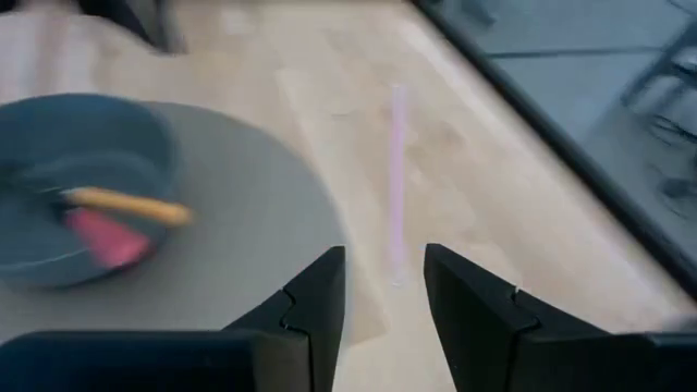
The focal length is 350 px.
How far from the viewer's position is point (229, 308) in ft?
0.872

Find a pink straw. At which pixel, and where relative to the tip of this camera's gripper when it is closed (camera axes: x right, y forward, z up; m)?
(398, 173), offset (0.043, 0.280, 0.046)

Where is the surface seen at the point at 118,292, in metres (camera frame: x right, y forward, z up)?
(-0.171, 0.258, -0.069)

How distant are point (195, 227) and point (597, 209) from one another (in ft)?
1.427

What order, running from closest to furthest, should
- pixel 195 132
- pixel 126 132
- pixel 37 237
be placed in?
pixel 37 237 → pixel 126 132 → pixel 195 132

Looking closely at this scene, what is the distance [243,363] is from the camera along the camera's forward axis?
0.035 meters

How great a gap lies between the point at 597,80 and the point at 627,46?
0.666 m

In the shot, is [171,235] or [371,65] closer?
[171,235]

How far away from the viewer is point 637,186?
1.977m

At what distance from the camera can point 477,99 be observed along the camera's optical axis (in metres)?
0.518

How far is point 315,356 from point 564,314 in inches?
1.79

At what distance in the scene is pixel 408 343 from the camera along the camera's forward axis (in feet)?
0.899

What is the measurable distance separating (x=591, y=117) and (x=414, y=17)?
2.286 meters

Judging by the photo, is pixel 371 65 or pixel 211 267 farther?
pixel 371 65

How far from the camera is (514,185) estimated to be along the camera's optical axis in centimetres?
41.3

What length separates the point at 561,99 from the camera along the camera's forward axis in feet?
7.999

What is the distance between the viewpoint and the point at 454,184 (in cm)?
39.6

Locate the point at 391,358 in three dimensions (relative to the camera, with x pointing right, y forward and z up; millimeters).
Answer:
(32, 265, -121)
